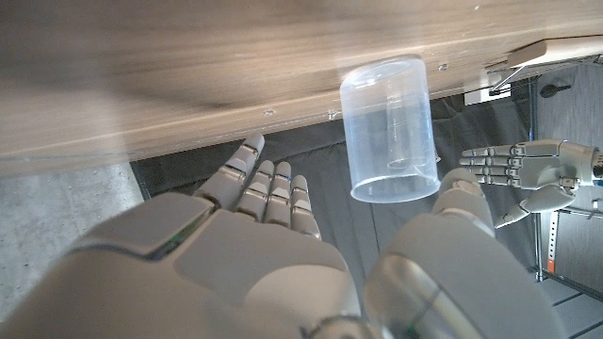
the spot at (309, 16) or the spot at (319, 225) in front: the spot at (309, 16)
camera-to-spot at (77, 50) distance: 6.7 cm
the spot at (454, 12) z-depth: 9.7 cm
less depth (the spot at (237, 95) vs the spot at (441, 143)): the spot at (237, 95)
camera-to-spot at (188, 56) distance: 8.5 cm
